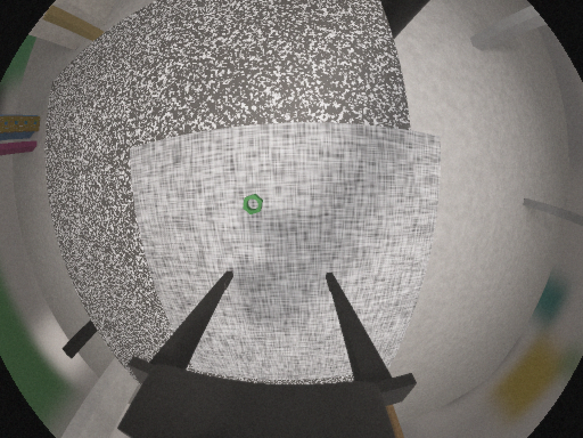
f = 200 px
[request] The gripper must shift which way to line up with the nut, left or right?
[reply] For the nut, it's left.
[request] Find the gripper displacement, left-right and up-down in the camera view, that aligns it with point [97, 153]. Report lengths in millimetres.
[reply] 298mm to the left and 127mm up in the gripper's own frame.
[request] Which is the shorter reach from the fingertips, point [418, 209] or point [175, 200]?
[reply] Point [175, 200] — that one's closer.
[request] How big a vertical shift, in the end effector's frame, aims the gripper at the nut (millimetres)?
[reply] Just 34mm up.
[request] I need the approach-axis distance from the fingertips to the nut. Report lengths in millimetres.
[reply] About 82mm.
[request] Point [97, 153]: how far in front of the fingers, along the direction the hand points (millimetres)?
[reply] Point [97, 153]: 86mm.
